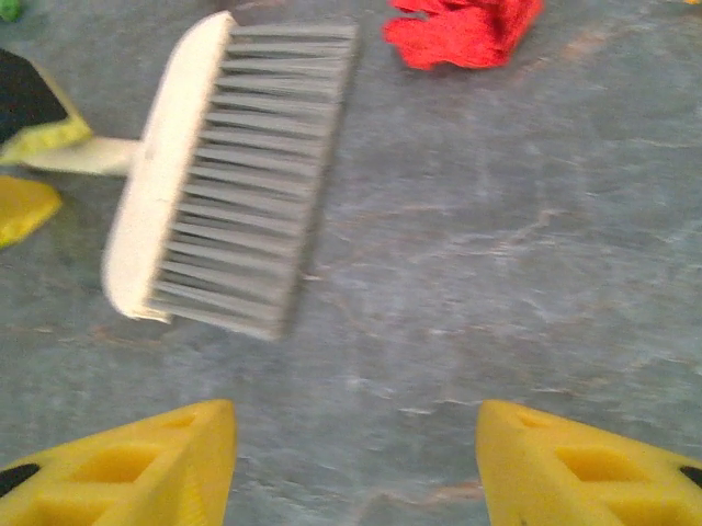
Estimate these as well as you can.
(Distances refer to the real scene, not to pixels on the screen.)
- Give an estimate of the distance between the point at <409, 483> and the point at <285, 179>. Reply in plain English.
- Taking depth into account, the point at <409, 483> and the point at <285, 179> are 5.4 in apart.
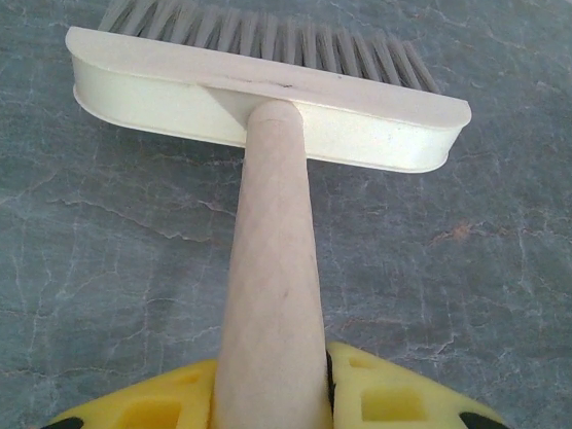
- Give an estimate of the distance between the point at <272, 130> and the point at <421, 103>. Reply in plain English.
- Taking depth into account, the point at <272, 130> and the point at <421, 103> are 2.5 in apart.
